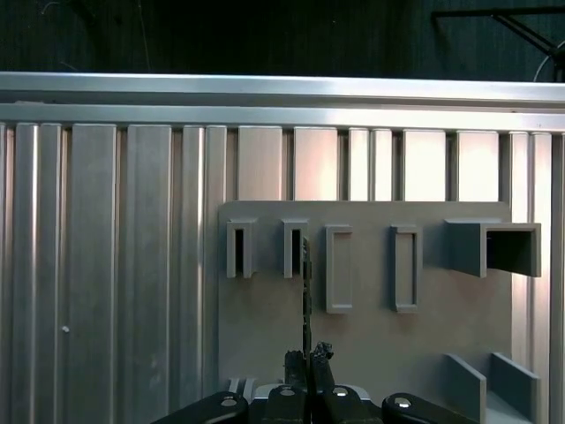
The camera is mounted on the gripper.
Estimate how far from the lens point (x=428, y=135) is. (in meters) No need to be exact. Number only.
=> 0.25
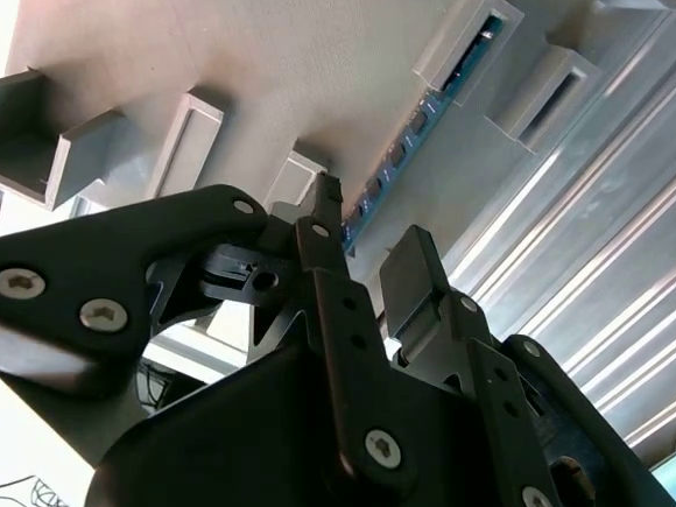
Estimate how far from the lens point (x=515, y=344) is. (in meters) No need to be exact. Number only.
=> 0.12
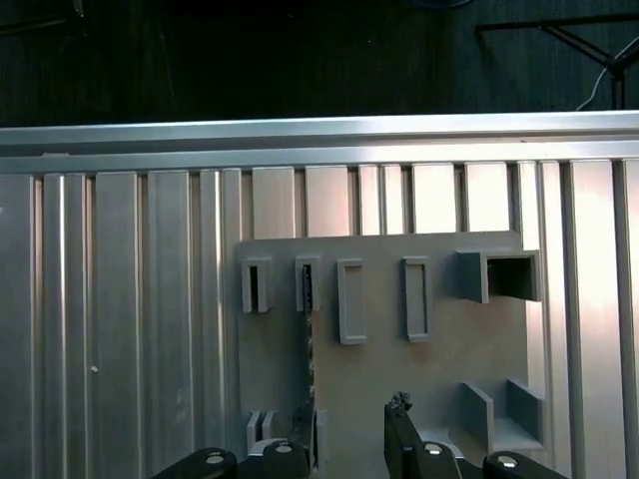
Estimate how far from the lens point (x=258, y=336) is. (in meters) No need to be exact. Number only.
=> 0.29
